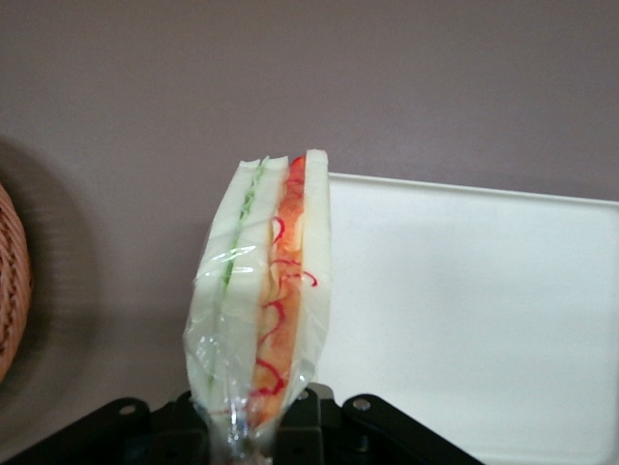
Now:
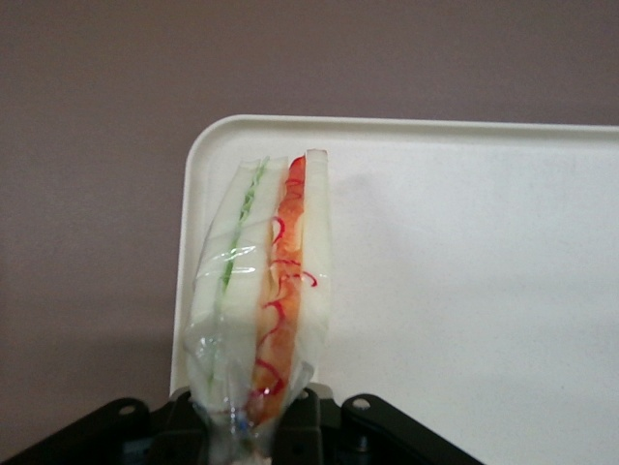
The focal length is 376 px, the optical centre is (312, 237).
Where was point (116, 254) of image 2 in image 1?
[200, 255]
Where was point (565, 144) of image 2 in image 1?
[488, 200]
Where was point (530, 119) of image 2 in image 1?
[469, 182]
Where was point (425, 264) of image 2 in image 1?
[399, 271]
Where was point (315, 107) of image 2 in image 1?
[336, 164]
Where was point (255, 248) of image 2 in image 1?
moved
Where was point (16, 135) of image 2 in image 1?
[129, 169]
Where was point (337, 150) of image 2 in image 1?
[348, 195]
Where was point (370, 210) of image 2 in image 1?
[368, 235]
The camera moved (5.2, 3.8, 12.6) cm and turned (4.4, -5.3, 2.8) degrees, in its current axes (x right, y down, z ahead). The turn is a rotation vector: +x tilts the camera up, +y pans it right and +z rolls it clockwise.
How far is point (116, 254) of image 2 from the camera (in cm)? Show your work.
In image 1: (200, 255)
Lens distortion: small
With the camera's turn undone = (200, 255) rotated by (-4.4, 5.3, -2.8) degrees = (238, 288)
Disparity in x = 238 − 116 = 122 px
Pixels from centre = 238 − 312 = -74 px
Depth = (focal length × move right − pixels from centre × move ahead) / disparity = (376 × 5.2 − (-74) × 12.6) / 122 = (1955.2 − (-932.4)) / 122 = 2887.6 / 122 = 23.7 cm
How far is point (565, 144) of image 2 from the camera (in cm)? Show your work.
In image 1: (488, 200)
Lens distortion: small
With the camera's turn undone = (488, 200) rotated by (-4.4, 5.3, -2.8) degrees = (530, 218)
Disparity in y = 218 − 144 = 74 px
Pixels from centre = 218 − 237 = -19 px
Depth = (focal length × move down − pixels from centre × move ahead) / disparity = (376 × 3.8 − (-19) × 12.6) / 74 = (1428.8 − (-239.4)) / 74 = 1668.2 / 74 = 22.5 cm
